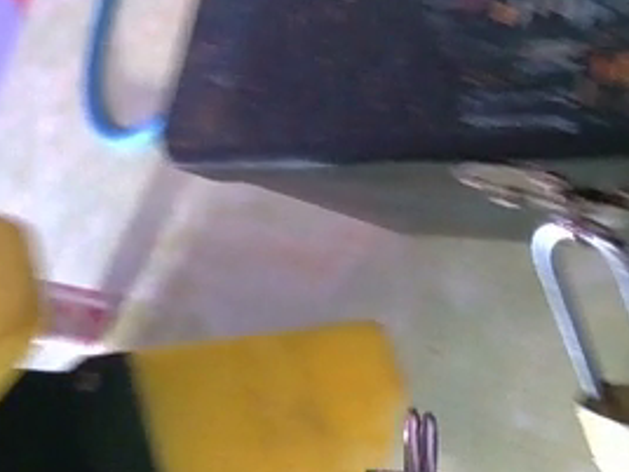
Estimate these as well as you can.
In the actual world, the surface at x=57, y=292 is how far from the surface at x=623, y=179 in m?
About 0.325 meters

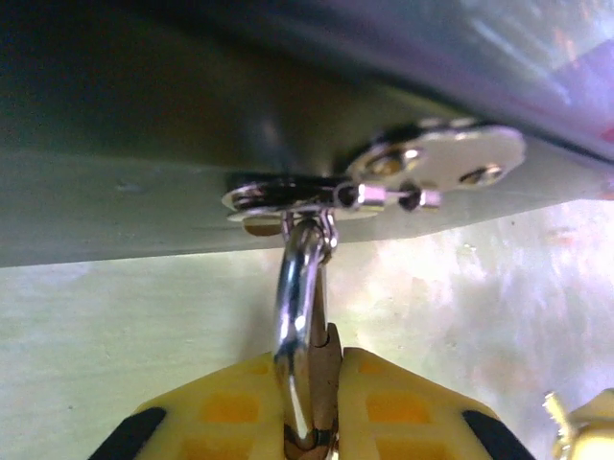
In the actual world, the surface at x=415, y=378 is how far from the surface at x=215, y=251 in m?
About 0.058 meters

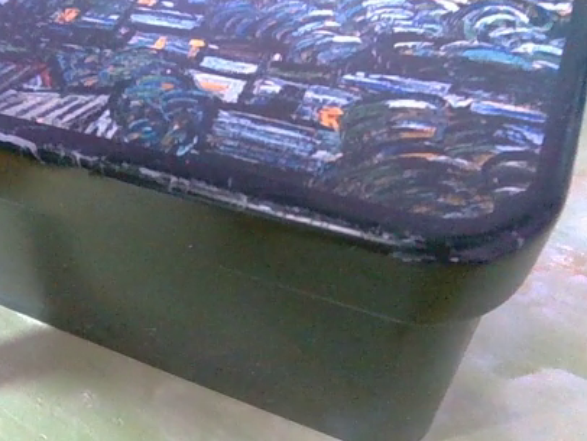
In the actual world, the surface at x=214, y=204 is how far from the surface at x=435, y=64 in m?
About 0.039 meters

